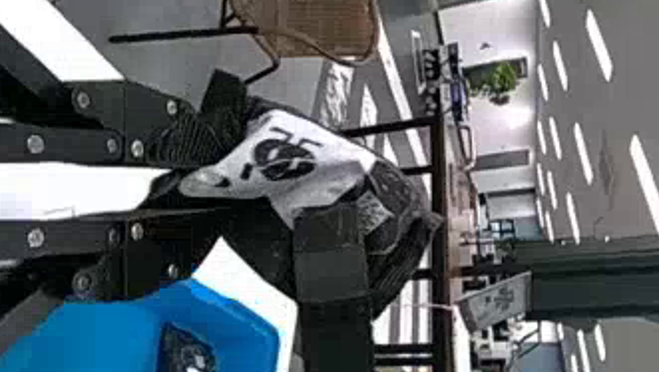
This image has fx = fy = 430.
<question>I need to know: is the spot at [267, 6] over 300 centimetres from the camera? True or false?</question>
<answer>False</answer>
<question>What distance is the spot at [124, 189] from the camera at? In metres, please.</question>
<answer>Approx. 0.459 metres</answer>
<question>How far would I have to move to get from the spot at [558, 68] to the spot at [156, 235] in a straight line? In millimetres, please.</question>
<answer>Approx. 8746 millimetres</answer>
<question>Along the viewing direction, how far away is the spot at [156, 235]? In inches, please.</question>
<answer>Approx. 6.2 inches</answer>
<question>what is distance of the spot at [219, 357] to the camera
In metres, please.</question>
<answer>Approx. 0.538 metres</answer>
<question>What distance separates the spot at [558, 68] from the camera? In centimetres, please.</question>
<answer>Approx. 751.8 centimetres</answer>
